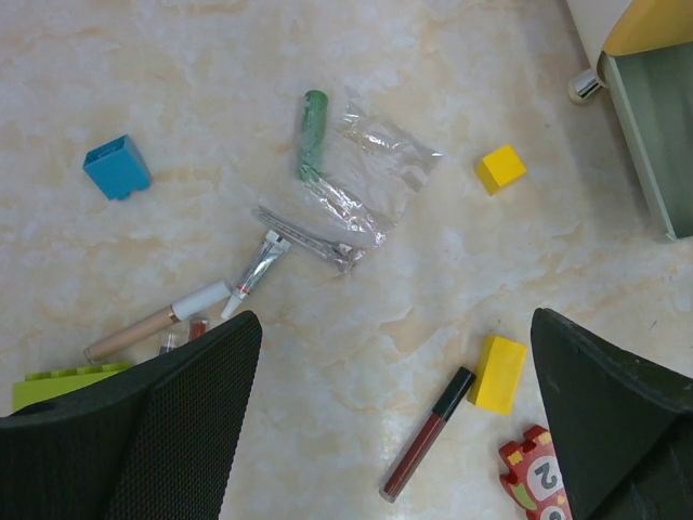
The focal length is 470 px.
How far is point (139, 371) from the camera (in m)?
0.094
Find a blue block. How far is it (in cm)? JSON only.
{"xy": [115, 167], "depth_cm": 32.4}
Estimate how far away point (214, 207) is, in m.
0.350
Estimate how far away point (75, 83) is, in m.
0.359
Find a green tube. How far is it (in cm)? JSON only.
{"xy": [315, 98], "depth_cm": 35.2}
